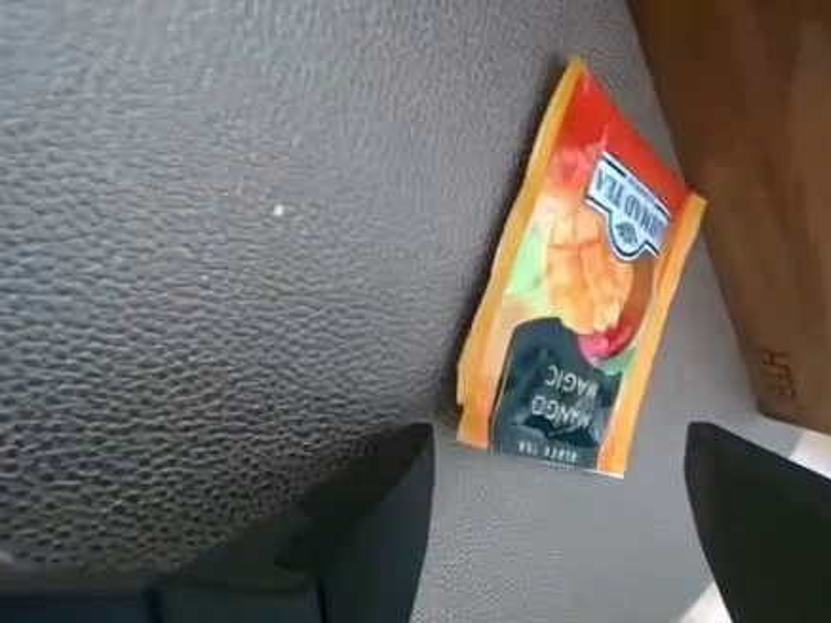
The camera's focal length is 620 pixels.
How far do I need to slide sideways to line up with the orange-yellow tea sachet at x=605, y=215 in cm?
Right by 1.0 cm
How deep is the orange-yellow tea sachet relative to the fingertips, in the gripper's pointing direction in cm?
2.8 cm
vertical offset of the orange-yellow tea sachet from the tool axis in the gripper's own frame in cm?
Up by 3.8 cm
